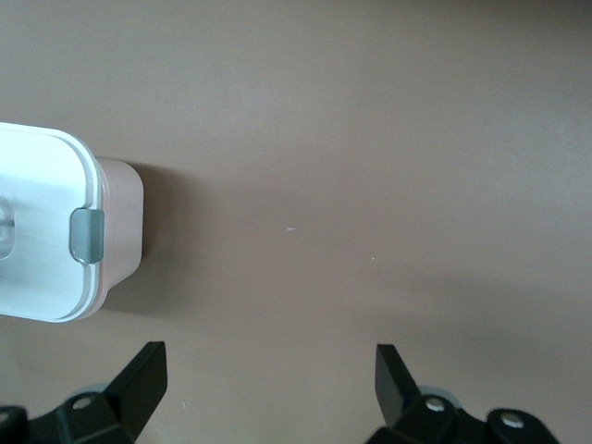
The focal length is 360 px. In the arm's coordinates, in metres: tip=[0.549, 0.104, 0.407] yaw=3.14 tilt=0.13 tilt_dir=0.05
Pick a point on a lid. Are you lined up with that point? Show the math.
Lid: pixel (52, 217)
Spot straight below the gripper: (323, 229)
Offset right in the picture ≈ -0.333 m
Offset up in the picture ≈ 0.034 m
Picture right, in the arm's axes = (cos(yaw), sin(yaw)) = (cos(3.14), sin(3.14)) = (-1.000, 0.002)
Picture up, in the arm's axes = (-sin(yaw), cos(yaw)) = (-0.002, -1.000)
Move = offset right · picture right + offset up · picture up = -0.333 · (-1.000, 0.002) + 0.034 · (-0.002, -1.000) = (0.333, -0.035) m
Goal = tip + move = (0.549, 0.104) + (0.333, -0.035) = (0.882, 0.069) m
Distance to move = √(0.333² + (-0.035)²) = 0.335 m
Lined up (within 0.02 m)? 0.335 ≥ 0.02, so no
